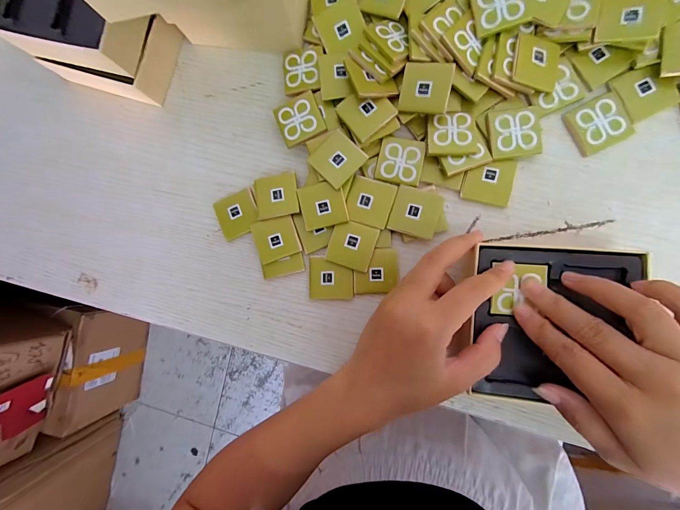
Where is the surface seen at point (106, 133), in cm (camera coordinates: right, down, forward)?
(-22.4, -11.5, 30.4)

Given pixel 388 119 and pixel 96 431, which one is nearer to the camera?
pixel 388 119

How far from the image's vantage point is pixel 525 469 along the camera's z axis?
36.9 cm

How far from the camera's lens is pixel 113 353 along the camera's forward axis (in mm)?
916

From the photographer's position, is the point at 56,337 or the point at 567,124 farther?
the point at 56,337

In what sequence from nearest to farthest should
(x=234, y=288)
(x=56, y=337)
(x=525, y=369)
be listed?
(x=525, y=369), (x=234, y=288), (x=56, y=337)

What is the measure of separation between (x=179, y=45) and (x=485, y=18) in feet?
0.851

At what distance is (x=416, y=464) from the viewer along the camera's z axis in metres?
0.343

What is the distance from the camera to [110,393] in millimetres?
921

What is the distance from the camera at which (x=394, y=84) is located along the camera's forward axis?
253mm

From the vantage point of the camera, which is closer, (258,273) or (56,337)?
(258,273)

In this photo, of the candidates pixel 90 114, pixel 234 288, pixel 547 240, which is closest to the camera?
pixel 547 240

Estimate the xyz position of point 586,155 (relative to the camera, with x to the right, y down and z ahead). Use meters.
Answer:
(0.183, -0.074, 0.245)

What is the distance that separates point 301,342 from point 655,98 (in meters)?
0.322

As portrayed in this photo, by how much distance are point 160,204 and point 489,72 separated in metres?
0.293

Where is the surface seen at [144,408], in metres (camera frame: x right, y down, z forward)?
(-0.646, 0.509, 1.028)

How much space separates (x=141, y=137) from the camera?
11.67 inches

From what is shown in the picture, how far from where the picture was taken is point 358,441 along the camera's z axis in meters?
0.367

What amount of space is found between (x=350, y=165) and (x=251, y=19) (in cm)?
12.8

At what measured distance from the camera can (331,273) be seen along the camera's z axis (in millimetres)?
264

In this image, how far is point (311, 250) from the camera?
26.8 centimetres

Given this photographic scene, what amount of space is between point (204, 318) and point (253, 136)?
0.168 meters

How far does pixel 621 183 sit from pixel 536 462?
0.318 m
